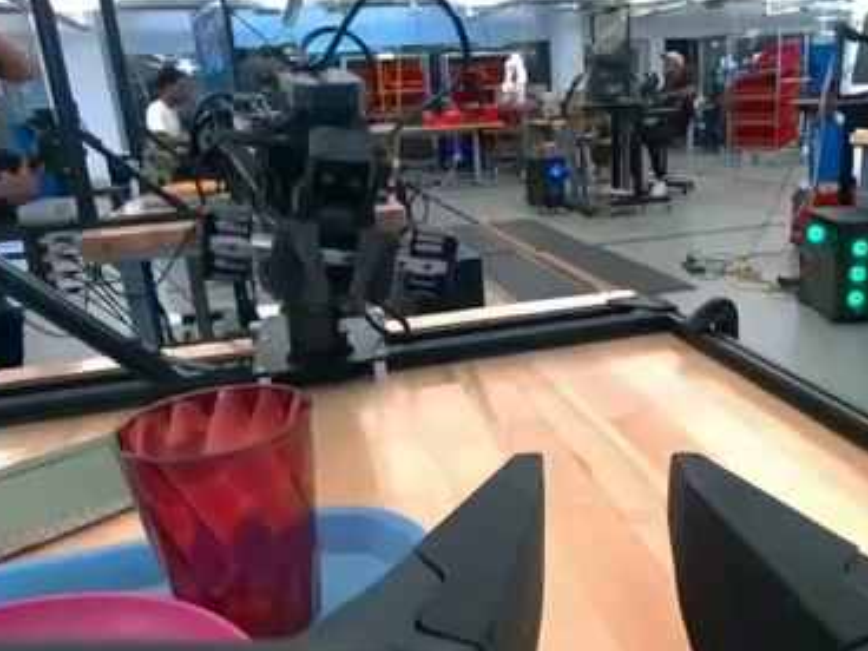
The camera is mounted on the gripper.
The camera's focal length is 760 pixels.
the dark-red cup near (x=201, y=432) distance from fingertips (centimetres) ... 32.0
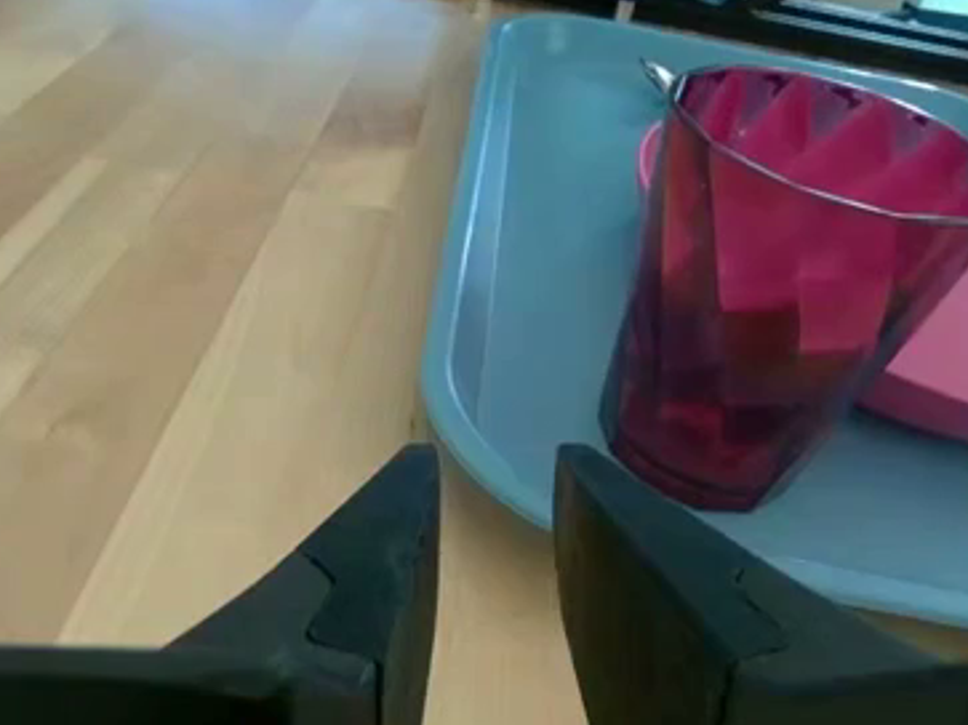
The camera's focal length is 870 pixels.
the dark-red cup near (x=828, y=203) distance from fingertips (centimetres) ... 13.7
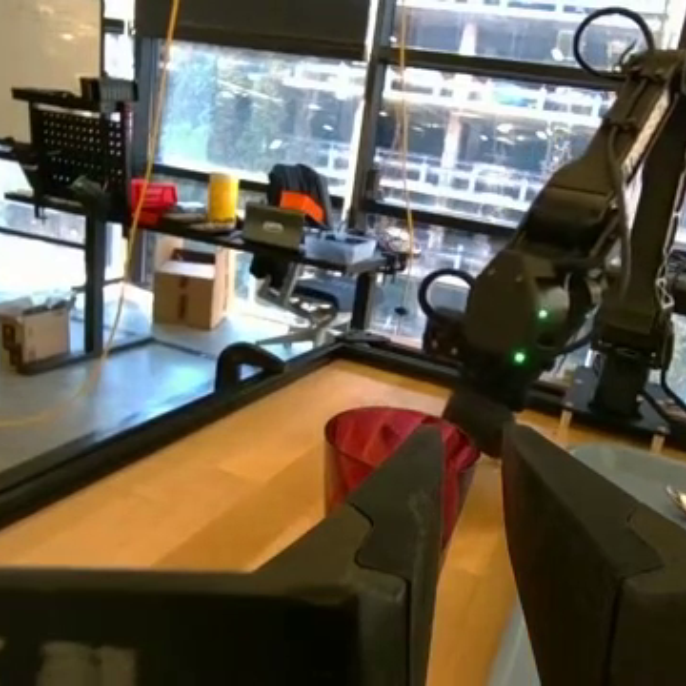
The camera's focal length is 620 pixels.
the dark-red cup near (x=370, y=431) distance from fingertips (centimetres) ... 28.8
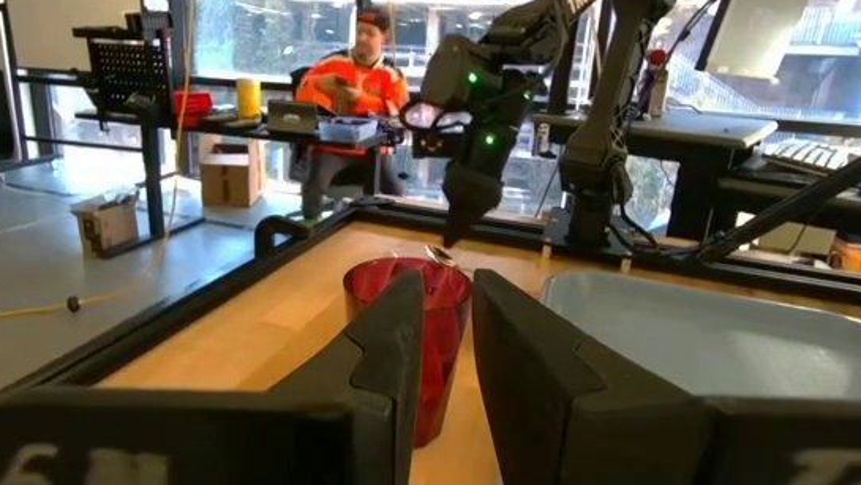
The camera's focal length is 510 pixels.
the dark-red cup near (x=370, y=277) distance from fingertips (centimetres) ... 27.5
